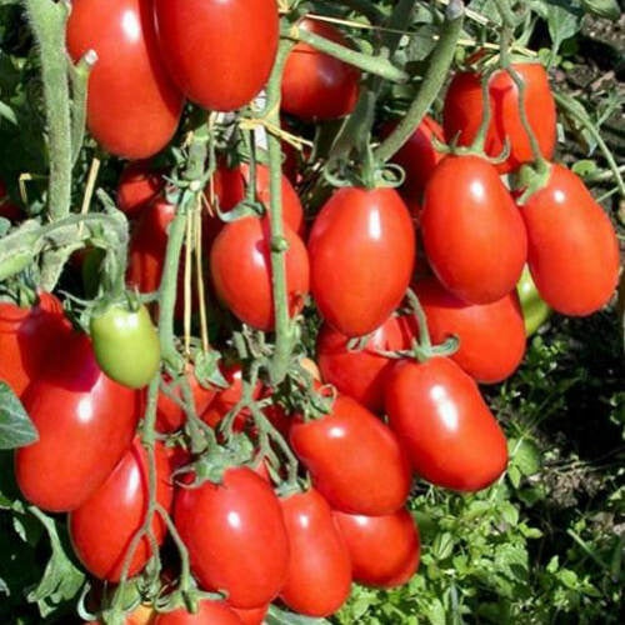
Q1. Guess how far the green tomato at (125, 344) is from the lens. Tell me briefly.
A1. Roughly 82.8 centimeters from the viewpoint.

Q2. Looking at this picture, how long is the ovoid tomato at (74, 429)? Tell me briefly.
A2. Probably 7.5 centimeters.

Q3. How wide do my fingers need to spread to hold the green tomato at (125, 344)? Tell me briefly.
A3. Best guess: 2.5 centimeters.

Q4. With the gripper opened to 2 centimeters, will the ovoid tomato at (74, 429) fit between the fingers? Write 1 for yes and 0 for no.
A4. 0

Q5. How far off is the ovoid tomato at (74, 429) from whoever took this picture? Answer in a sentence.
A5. The ovoid tomato at (74, 429) sits about 89.1 centimeters away.

